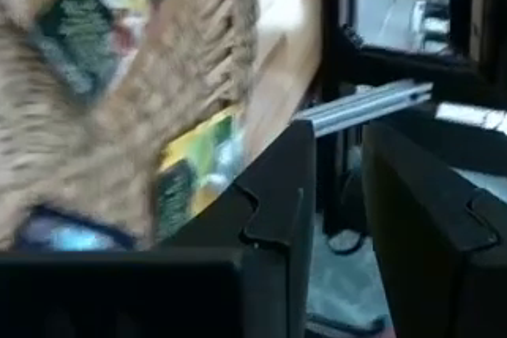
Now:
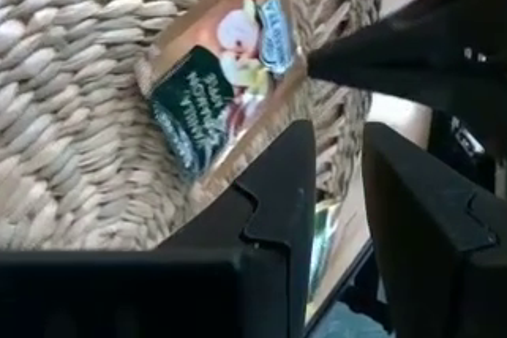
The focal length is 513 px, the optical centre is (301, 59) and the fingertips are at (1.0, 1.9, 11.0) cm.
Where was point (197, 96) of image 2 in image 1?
[78, 23]
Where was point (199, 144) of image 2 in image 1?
[91, 69]
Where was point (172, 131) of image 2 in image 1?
[60, 60]
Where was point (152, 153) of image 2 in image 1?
[45, 85]
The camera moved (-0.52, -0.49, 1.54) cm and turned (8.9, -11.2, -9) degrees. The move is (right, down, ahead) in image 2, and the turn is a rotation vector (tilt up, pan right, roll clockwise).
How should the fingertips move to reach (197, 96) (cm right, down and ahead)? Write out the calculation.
In image 1: (78, 23)
Lens distortion: small
With the camera's turn undone = (78, 23) rotated by (-8.9, 11.2, 9) degrees = (191, 78)
Shift in y = 78 − 96 = -18 px
Pixels from centre = 78 − 59 = 19 px
Depth = (focal length × move down − pixels from centre × move ahead) ÷ shift = (513 × (-0.49) − 19 × 1.54) ÷ (-18) = (-251.37 − 29.26) ÷ (-18) = -280.63 ÷ (-18) = 15.6 cm
Right of the camera = (x − centre x) × depth ÷ focal length = (197 − 301) × 15.6 ÷ 513 = -3.2 cm
Down from the camera = (y − centre y) × depth ÷ focal length = (96 − 59) × 15.6 ÷ 513 = 1.1 cm
Offset = (right, down, depth) − fingertips = (-3.2, 1.1, 15.6) − (1.0, 1.9, 11.0) = (-4.2, -0.8, 4.6) cm
Would closing now pinch that exact spot? no
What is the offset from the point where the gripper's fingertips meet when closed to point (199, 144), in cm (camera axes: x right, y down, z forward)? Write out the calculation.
In image 1: (91, 69)
Lens distortion: small
With the camera's turn undone = (91, 69) rotated by (-8.9, 11.2, 9) degrees = (194, 123)
Shift in y = 123 − 144 = -21 px
Pixels from centre = 123 − 59 = 64 px
Depth = (focal length × move down − pixels from centre × move ahead) ÷ shift = (513 × (-0.49) − 64 × 1.54) ÷ (-21) = (-251.37 − 98.56) ÷ (-21) = -349.93 ÷ (-21) = 16.7 cm
Right of the camera = (x − centre x) × depth ÷ focal length = (199 − 301) × 16.7 ÷ 513 = -3.3 cm
Down from the camera = (y − centre y) × depth ÷ focal length = (144 − 59) × 16.7 ÷ 513 = 2.8 cm
Offset = (right, down, depth) − fingertips = (-3.3, 2.8, 16.7) − (1.0, 1.9, 11.0) = (-4.3, 0.9, 5.7) cm
Would closing now pinch that exact spot? no
